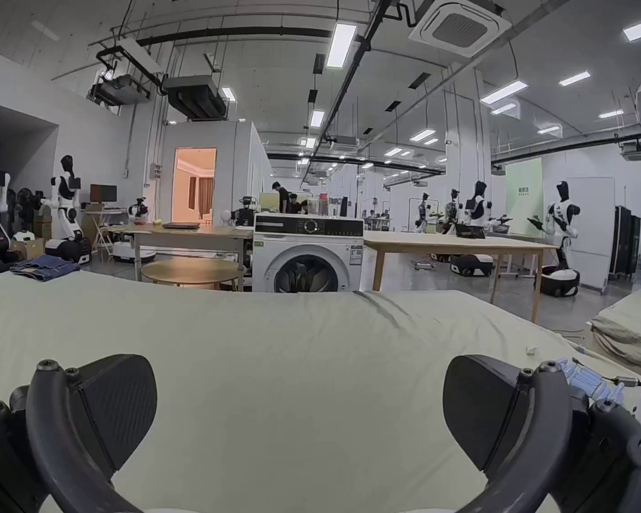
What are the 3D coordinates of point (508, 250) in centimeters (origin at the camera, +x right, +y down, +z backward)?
(127.8, -0.7, -145.7)

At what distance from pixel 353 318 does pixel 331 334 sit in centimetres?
12.5

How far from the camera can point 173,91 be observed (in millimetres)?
3926

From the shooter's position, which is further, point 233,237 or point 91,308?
point 233,237

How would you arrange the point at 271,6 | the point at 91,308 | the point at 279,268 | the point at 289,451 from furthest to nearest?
the point at 271,6, the point at 279,268, the point at 91,308, the point at 289,451

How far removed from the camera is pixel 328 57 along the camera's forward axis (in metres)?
3.325

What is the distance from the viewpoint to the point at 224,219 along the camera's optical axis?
2601 mm

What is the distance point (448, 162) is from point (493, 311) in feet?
21.693

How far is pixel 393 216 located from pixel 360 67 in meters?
4.545

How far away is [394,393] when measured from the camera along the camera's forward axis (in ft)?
1.299

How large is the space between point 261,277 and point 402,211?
269.90 inches

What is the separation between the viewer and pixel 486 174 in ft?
18.334

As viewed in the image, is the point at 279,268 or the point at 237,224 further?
the point at 237,224

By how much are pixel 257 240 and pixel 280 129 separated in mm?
8202

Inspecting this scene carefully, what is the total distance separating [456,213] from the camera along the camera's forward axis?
485.5 centimetres

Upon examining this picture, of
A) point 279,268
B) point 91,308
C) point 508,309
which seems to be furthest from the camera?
point 508,309

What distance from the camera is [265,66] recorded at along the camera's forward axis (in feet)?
19.610

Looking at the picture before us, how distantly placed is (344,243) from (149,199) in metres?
5.699

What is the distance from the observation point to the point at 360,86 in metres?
7.046

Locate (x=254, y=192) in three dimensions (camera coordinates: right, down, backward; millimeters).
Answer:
(-1802, -1768, -6767)

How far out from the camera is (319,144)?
7.727 meters

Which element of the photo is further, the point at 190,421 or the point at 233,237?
the point at 233,237

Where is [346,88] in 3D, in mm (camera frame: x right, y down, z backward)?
(632, -3633, -4801)
